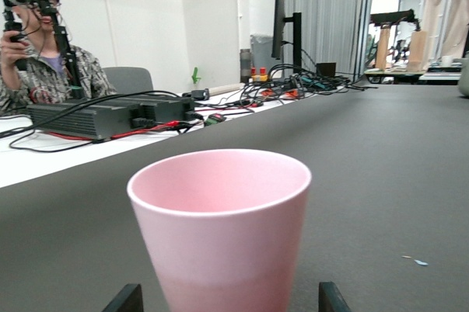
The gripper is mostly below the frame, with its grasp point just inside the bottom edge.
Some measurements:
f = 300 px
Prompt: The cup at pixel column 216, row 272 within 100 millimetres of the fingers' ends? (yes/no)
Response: Yes.

